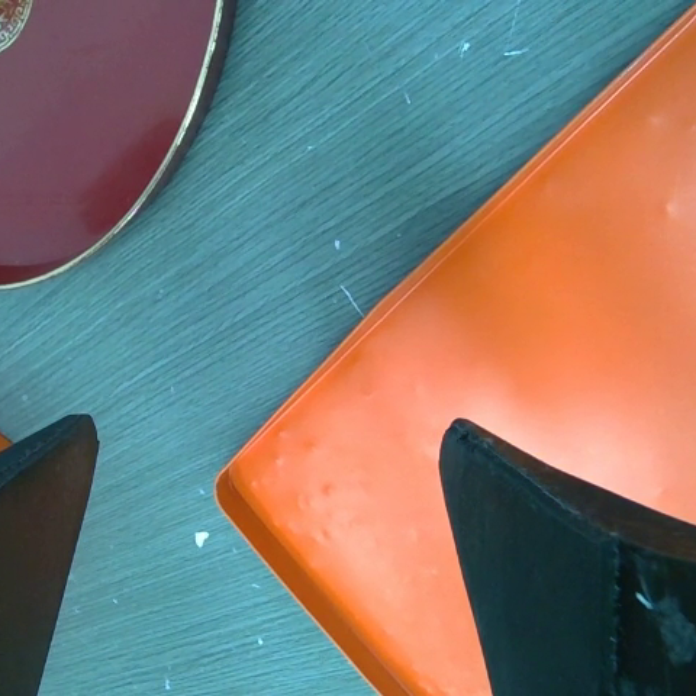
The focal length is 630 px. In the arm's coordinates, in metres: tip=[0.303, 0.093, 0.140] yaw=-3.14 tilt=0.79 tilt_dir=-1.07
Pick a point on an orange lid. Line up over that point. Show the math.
Orange lid: pixel (683, 290)
Spot straight below the gripper: (399, 343)
Error right in the image ≈ 0.099 m
Error up in the image ≈ 0.027 m
Image right, in the arm's axes = (cos(yaw), sin(yaw)) = (cos(-3.14), sin(-3.14)) = (-1.000, -0.002)
Image up, in the arm's axes = (-sin(yaw), cos(yaw)) = (0.002, -1.000)
Move = error right × image right + error up × image up = 0.099 × (-1.000, -0.002) + 0.027 × (0.002, -1.000) = (-0.099, -0.027) m
Goal = tip + move = (0.303, 0.093) + (-0.099, -0.027) = (0.204, 0.066) m
Distance to move = √((-0.099)² + (-0.027)²) = 0.103 m
Lined up before moving (within 0.02 m)? 0.103 ≥ 0.02, so no
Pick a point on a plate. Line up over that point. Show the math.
Plate: pixel (44, 161)
Spot straight below the gripper: (399, 343)
Error right in the image ≈ -0.183 m
Error up in the image ≈ 0.080 m
Image right, in the arm's axes = (cos(yaw), sin(yaw)) = (cos(-3.14), sin(-3.14)) = (-1.000, -0.002)
Image up, in the arm's axes = (-sin(yaw), cos(yaw)) = (0.002, -1.000)
Move = error right × image right + error up × image up = -0.183 × (-1.000, -0.002) + 0.080 × (0.002, -1.000) = (0.183, -0.080) m
Goal = tip + move = (0.303, 0.093) + (0.183, -0.080) = (0.486, 0.013) m
Distance to move = √(0.183² + (-0.080)²) = 0.200 m
Lined up before moving (within 0.02 m)? 0.200 ≥ 0.02, so no
